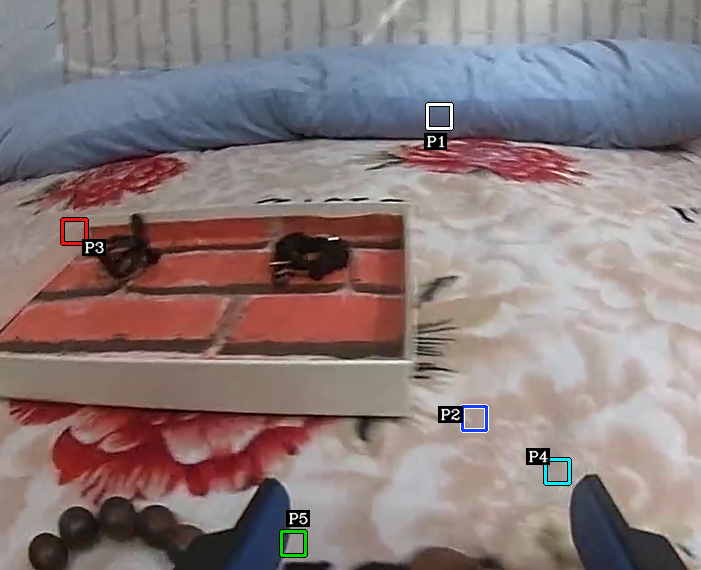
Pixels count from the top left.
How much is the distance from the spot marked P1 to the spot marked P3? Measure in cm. 58.7
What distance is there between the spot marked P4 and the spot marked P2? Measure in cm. 5.5
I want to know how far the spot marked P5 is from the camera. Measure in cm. 19.4
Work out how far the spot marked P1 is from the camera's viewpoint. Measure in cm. 82.0
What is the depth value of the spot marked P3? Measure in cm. 47.2
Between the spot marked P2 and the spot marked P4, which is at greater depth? spot marked P2
